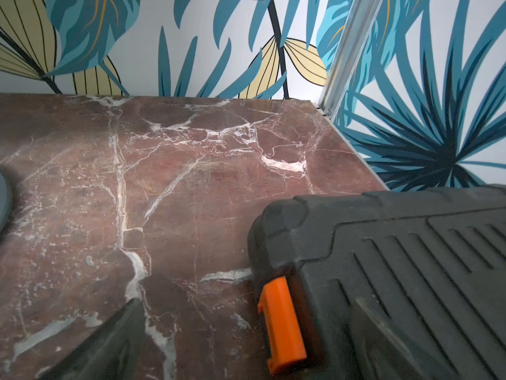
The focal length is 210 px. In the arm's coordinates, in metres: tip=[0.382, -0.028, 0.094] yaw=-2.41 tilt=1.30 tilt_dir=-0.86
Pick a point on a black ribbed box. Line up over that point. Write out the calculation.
Black ribbed box: pixel (424, 263)
Spot straight below the gripper: (235, 356)
Offset right in the picture ≈ 0.106 m
Offset up in the picture ≈ 0.030 m
Picture right, in the arm's axes = (cos(yaw), sin(yaw)) = (cos(-2.41), sin(-2.41)) = (-0.744, -0.668)
Picture up, in the arm's axes = (-sin(yaw), cos(yaw)) = (0.668, -0.744)
Move = offset right × picture right + offset up × picture up = 0.106 × (-0.744, -0.668) + 0.030 × (0.668, -0.744) = (-0.059, -0.093) m
Goal = tip + move = (0.382, -0.028) + (-0.059, -0.093) = (0.323, -0.121) m
Length of the move = √((-0.059)² + (-0.093)²) = 0.110 m
Lined up to begin with (within 0.02 m)? 0.110 ≥ 0.02, so no
